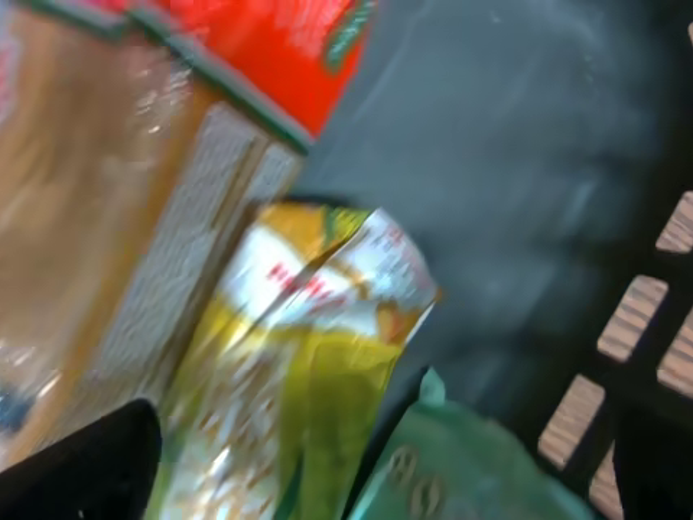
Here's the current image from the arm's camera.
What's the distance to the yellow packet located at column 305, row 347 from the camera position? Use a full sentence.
Along the camera's viewing axis, the yellow packet located at column 305, row 347 is 12 cm out.
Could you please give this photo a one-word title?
Packets
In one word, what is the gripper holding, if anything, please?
Nothing
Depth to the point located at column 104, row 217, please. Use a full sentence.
The point located at column 104, row 217 is at a depth of 11 cm.
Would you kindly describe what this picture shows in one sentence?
A blurry close-up shows several colourful plastic packages, including a yellow and white one, a green one and a brown one with a red section, on a dark surface, with black gripper parts at the lower edges.
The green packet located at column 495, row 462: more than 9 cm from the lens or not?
yes
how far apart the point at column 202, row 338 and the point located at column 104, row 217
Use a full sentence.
The point located at column 104, row 217 lies at a distance from the point at column 202, row 338 of about 4 cm.
